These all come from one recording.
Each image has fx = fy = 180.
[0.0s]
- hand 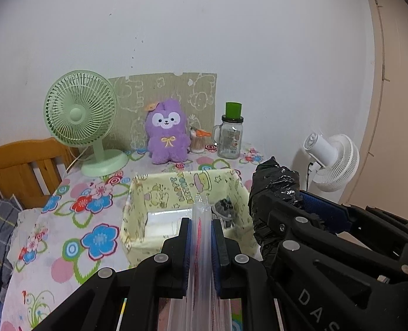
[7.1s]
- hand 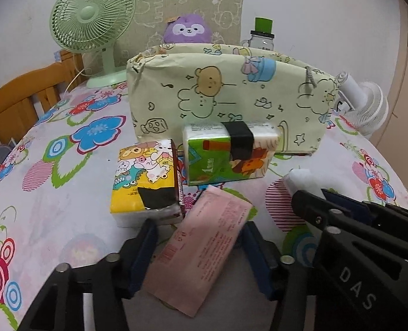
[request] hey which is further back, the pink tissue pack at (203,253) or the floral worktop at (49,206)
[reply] the floral worktop
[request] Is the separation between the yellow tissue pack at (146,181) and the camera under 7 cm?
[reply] no
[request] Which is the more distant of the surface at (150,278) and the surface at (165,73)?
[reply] the surface at (165,73)
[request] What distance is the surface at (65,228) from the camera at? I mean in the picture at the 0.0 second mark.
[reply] around 29.8 cm
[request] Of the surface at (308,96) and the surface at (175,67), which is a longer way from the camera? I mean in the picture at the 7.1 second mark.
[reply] the surface at (308,96)
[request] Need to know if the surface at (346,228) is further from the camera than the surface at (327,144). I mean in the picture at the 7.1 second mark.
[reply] no
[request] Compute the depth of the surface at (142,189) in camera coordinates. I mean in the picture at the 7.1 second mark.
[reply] around 11.6 cm
